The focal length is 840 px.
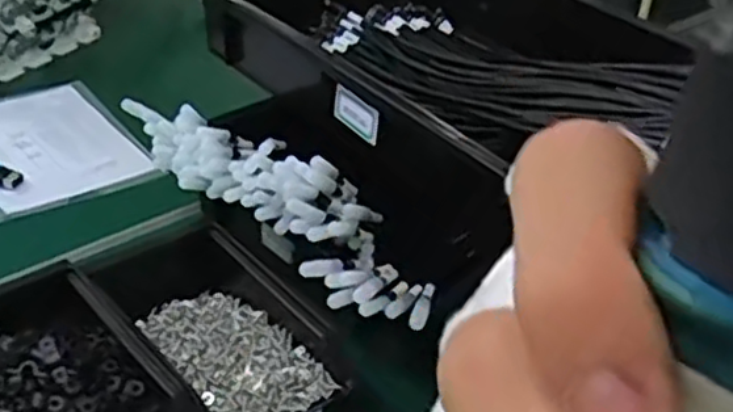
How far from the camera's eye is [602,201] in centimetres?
11.3

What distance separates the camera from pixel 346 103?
0.66 m

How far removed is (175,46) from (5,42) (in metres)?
0.29

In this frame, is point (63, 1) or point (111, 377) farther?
point (63, 1)

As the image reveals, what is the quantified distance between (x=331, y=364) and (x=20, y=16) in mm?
615

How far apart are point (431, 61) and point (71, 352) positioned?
1.341 feet

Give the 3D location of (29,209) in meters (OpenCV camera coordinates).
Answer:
(-0.293, 0.003, 0.711)

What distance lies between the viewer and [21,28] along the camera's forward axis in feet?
3.01

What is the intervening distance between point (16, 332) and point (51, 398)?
60mm

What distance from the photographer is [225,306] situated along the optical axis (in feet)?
1.89

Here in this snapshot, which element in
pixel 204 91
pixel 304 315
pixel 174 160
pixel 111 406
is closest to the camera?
pixel 111 406

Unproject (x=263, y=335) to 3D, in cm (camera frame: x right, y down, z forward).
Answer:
(-6.9, 8.6, 54.9)

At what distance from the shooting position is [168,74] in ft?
3.87

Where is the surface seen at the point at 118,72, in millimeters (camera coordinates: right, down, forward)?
(-354, -190, 1184)

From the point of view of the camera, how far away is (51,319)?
1.699 ft

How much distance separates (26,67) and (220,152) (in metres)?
0.47

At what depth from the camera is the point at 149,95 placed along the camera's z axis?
47.09 inches

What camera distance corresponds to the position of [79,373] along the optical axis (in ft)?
1.61

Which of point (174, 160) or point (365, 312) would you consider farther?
point (174, 160)

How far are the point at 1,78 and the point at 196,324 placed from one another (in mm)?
506

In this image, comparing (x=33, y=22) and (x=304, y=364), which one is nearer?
(x=304, y=364)

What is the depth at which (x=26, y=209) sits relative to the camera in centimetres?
70.9

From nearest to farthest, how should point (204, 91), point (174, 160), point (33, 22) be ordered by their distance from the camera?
point (174, 160), point (33, 22), point (204, 91)
